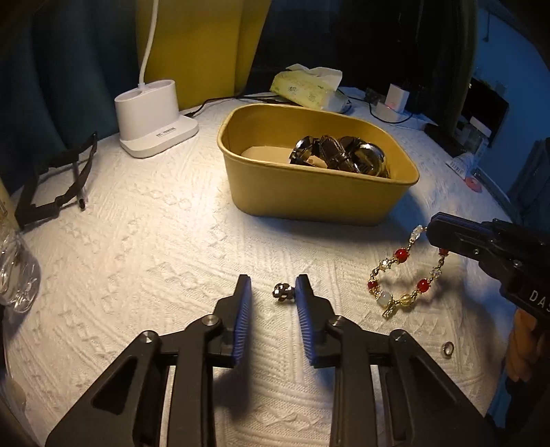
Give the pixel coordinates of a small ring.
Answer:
(448, 349)

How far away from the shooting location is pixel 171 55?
0.719 feet

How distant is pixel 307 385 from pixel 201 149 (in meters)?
0.25

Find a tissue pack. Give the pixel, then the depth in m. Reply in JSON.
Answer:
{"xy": [309, 89], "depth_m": 0.293}

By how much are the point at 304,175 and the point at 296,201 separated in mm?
27

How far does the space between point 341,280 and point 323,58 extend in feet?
1.86

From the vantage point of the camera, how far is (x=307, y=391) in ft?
0.29

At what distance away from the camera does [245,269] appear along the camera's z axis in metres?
0.14

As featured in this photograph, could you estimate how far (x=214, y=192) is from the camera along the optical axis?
0.596 feet

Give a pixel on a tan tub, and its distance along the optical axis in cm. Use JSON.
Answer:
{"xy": [320, 199], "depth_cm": 14.7}

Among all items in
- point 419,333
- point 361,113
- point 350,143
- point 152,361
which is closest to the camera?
point 152,361

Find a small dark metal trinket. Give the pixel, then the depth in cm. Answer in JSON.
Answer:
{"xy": [284, 291], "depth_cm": 12.3}

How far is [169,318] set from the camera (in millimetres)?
108

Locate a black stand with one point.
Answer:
(55,179)

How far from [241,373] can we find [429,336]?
0.442 feet

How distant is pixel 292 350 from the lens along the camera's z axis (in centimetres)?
10.5

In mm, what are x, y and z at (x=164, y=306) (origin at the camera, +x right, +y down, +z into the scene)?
(-67, 51, 112)

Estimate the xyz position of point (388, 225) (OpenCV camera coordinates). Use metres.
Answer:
(0.109, 0.001, 0.177)

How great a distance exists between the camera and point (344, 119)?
20.0 cm

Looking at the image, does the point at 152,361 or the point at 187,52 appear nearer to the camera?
the point at 152,361

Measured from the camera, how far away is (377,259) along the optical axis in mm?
152

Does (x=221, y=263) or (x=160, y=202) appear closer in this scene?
(x=221, y=263)
